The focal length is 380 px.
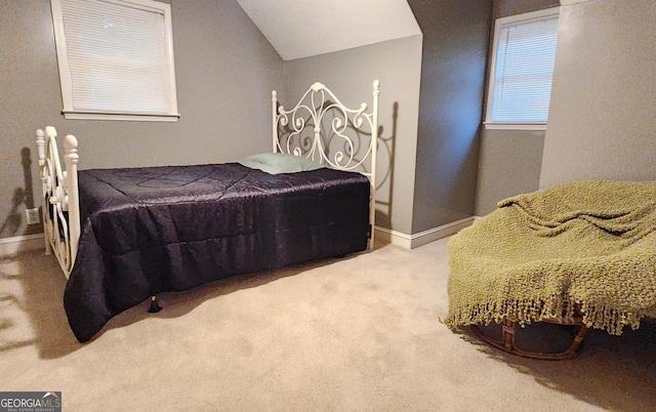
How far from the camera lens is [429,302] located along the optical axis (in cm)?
210

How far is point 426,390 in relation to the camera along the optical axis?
1385 millimetres

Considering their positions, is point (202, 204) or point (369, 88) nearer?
point (202, 204)

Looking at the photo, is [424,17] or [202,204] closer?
[202,204]

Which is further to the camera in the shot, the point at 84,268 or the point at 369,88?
the point at 369,88

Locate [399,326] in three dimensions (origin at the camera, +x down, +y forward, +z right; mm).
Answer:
(583, 1836, 345)

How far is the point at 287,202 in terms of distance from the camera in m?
2.35

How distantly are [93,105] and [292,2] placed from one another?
1.78m

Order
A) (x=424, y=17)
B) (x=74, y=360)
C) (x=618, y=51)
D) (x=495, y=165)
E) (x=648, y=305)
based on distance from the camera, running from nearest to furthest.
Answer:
(x=648, y=305) → (x=74, y=360) → (x=618, y=51) → (x=424, y=17) → (x=495, y=165)

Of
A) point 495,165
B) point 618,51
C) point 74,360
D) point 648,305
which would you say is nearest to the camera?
point 648,305

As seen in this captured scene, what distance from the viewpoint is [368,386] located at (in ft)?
4.61

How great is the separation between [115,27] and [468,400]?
3349mm

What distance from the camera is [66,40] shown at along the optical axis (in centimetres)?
271

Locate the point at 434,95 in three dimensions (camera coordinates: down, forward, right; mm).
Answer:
(-849, 2922, 818)

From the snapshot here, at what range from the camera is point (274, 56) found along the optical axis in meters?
3.83

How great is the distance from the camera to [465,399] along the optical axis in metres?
1.34

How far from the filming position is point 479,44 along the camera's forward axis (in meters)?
3.18

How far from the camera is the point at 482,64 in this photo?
3.25 metres

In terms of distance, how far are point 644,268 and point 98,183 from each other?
256 centimetres

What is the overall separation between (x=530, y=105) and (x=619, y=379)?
2.30 m

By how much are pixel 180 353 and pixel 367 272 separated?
4.22 feet

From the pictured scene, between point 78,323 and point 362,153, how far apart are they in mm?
2387

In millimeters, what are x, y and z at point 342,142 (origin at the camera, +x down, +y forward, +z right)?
(-575, 3461, 136)
